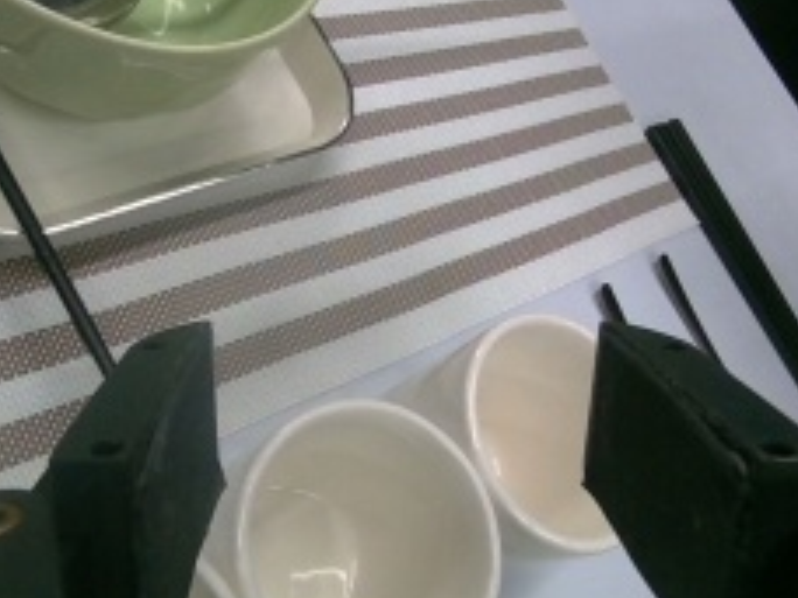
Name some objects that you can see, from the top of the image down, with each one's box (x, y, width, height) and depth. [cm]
black chopstick: [658, 255, 63, 105], 34.1 cm
white cup: [388, 315, 228, 241], 23.9 cm

